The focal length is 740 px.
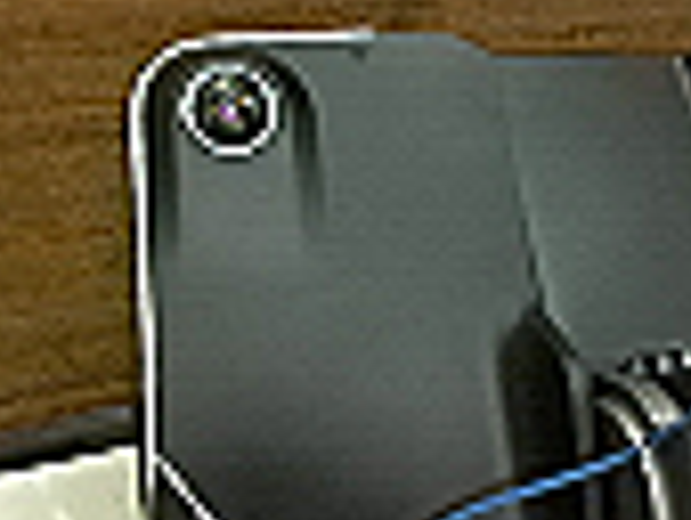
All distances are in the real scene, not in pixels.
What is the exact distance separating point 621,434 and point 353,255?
0.179 m

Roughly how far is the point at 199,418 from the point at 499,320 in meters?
0.172

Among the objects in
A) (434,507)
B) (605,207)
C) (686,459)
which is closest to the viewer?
(686,459)

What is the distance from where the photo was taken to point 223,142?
435 millimetres

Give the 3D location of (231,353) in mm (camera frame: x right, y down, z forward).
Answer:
(-59, 51, 414)

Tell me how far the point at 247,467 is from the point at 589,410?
180mm

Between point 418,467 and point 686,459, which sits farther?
point 418,467

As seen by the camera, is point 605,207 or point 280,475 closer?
point 280,475

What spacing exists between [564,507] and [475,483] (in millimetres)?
50

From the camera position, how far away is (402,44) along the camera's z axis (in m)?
0.469

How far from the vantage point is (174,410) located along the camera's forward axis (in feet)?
1.330

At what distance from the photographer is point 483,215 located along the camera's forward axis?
0.442 m

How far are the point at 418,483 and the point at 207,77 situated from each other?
0.257m

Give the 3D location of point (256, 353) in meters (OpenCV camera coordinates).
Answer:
(-0.047, 0.051, 0.414)

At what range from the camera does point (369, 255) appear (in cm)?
43.2

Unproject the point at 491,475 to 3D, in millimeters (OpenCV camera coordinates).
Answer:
(80, 118, 394)

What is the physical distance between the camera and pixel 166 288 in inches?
16.53

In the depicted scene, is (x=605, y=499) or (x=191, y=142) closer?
(x=605, y=499)

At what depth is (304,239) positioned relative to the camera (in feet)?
1.416

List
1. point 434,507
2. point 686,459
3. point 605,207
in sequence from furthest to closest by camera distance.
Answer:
point 605,207
point 434,507
point 686,459

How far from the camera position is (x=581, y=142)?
1.655 feet

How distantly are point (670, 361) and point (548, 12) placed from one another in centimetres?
38.9

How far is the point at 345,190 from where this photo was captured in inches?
17.38
